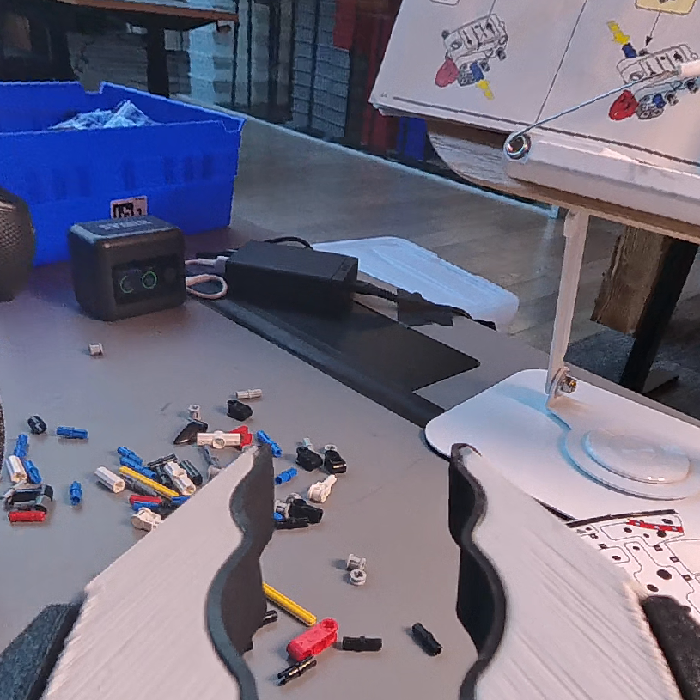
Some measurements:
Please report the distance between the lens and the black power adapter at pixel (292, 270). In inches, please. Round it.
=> about 24 in
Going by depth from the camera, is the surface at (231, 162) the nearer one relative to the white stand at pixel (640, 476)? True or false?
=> false
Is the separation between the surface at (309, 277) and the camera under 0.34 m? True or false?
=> false
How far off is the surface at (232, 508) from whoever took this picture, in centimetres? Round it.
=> about 11 cm
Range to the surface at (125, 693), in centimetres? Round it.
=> about 7 cm
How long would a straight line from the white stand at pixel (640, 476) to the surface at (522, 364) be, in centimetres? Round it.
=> about 17 cm
